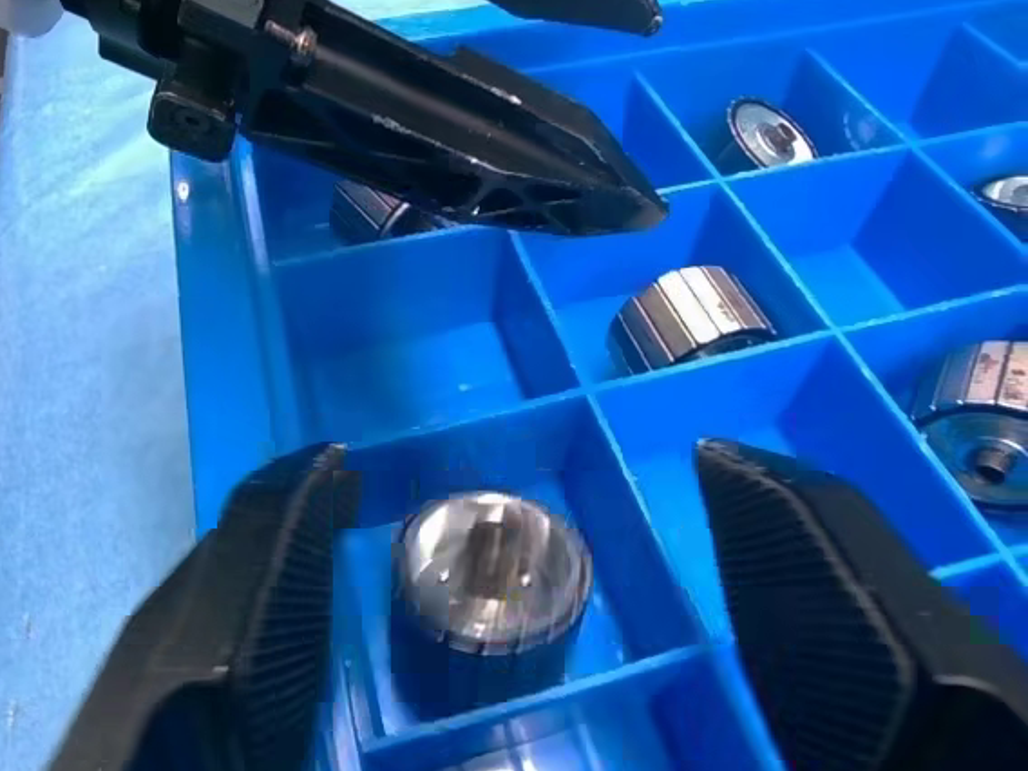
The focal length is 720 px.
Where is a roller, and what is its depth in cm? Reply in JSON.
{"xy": [489, 580], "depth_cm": 12.2}
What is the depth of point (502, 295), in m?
0.183
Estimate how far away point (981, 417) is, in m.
0.150
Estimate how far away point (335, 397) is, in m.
0.181
